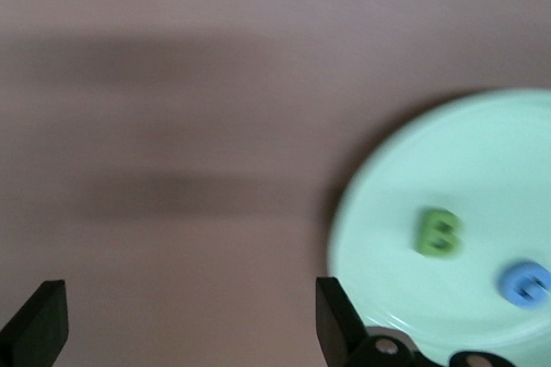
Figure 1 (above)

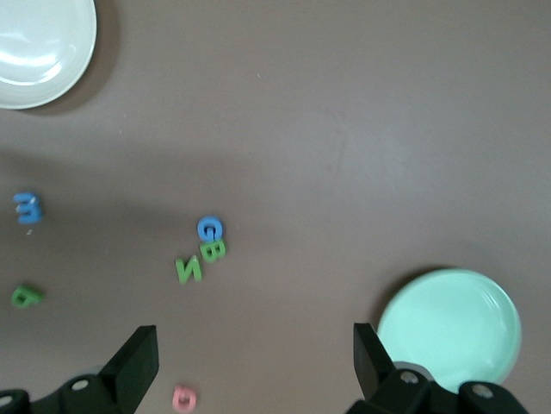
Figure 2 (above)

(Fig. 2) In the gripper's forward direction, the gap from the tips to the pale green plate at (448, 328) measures 11.4 in.
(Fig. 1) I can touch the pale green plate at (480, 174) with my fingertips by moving 6.9 in to the right, 0.9 in up and 3.9 in forward.
